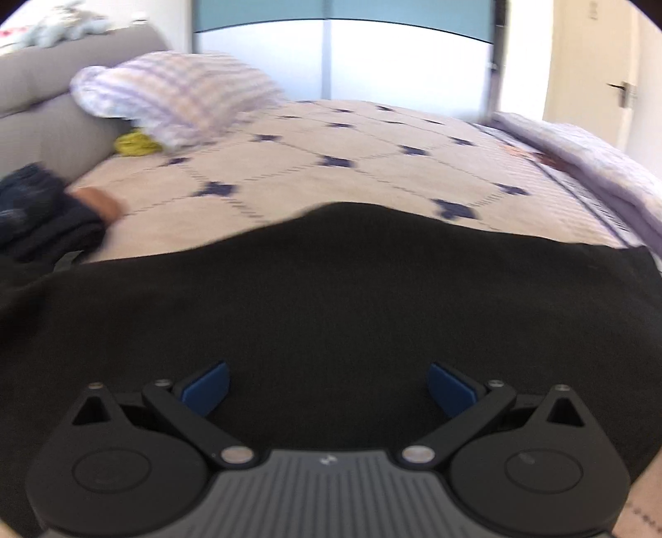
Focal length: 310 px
The actual distance between the surface at (109,75) and the surface at (430,96) is close to 1.434 m.
Measured point to point, the surface at (153,391) and the surface at (310,416) are 0.074 m apart.
Seen from the camera, the surface at (109,75) lies at a depth of 0.451 m.
Seen from the camera, the surface at (430,96) lies at a depth of 1.300 m.
Between the surface at (564,114) and the surface at (310,416), the one lying at greater depth is the surface at (564,114).
The 3D distance between the surface at (468,130) and the surface at (564,114) comes to 1.670 m.
The camera sees the surface at (357,256) at a depth of 0.209 m.
